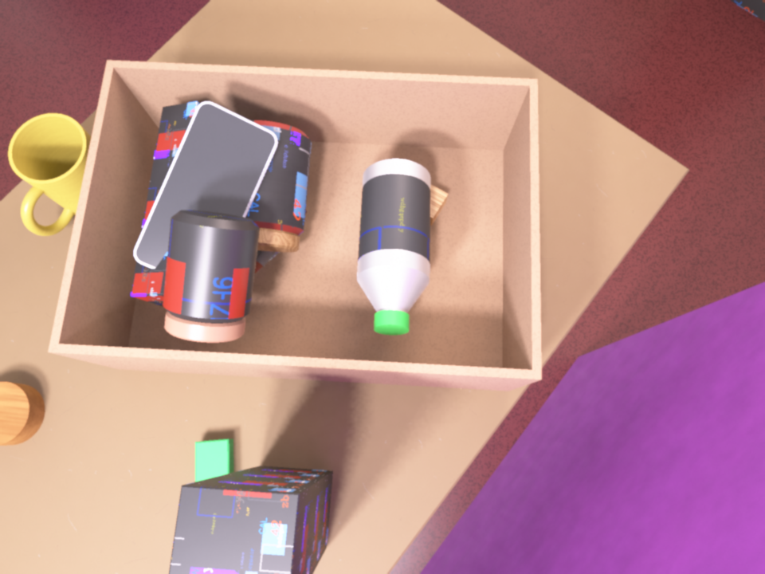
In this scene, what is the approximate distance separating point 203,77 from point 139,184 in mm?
130

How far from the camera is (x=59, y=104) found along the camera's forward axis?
1537mm

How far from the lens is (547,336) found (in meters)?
0.562

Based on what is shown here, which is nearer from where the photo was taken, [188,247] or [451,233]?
[188,247]

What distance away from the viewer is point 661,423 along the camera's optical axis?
0.665 meters

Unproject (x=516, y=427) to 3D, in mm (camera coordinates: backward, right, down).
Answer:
(-1317, 310, 325)

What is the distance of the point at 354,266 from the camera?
57.8 cm

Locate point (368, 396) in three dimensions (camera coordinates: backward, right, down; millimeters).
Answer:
(-549, -13, 105)

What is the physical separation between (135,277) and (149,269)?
1.5 cm

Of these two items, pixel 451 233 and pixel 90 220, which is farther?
pixel 451 233

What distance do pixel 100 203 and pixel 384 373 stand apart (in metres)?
0.286

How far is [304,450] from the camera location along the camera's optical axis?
0.537 meters

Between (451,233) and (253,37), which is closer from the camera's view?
(451,233)

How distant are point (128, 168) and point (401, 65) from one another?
311 millimetres

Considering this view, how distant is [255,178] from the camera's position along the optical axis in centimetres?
48.7

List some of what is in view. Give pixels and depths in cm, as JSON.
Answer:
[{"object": "box", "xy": [253, 522], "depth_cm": 32.4}, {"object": "mug", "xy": [48, 159], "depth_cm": 56.5}]

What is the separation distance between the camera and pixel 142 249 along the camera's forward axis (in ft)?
1.564

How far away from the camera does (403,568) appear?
1.245m
